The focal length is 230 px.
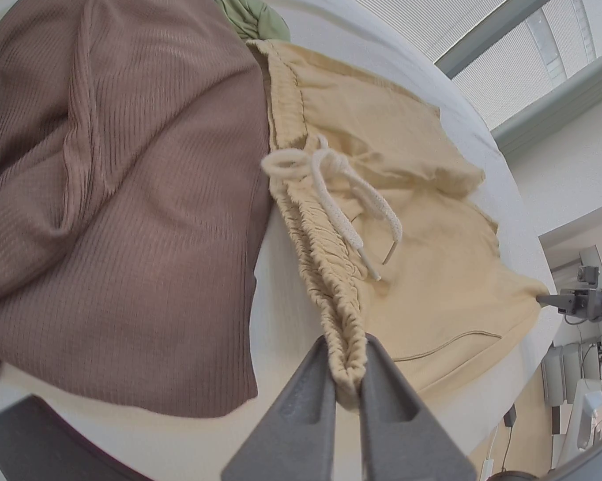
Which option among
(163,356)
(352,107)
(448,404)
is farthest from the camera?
(352,107)

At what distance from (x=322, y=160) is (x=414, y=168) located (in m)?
0.14

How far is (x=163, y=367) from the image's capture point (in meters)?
0.09

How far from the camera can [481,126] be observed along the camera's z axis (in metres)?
0.83

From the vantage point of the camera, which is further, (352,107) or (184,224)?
(352,107)

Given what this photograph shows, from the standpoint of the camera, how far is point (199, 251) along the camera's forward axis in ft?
0.40

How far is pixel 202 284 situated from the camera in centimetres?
11.6

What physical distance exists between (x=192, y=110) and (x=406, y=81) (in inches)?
21.03

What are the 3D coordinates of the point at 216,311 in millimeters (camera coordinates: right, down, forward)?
(-43, 36, 114)

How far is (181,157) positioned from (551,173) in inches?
90.47

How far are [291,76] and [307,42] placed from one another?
0.19 m

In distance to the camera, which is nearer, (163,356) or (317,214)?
(163,356)

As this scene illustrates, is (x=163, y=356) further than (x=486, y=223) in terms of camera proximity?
No

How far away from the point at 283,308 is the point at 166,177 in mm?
107

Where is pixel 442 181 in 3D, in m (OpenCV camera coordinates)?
(0.194, -0.080, 0.269)

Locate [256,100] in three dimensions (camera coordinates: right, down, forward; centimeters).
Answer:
(-4.0, -11.3, 16.8)

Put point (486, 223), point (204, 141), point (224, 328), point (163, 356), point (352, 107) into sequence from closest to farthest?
1. point (163, 356)
2. point (224, 328)
3. point (204, 141)
4. point (352, 107)
5. point (486, 223)

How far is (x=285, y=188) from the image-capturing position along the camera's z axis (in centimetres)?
13.9

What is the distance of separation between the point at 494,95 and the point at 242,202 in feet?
6.24

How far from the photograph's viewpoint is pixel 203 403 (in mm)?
93

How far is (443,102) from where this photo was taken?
0.56 meters

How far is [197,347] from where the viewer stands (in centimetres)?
10.2

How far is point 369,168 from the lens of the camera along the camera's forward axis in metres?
0.20
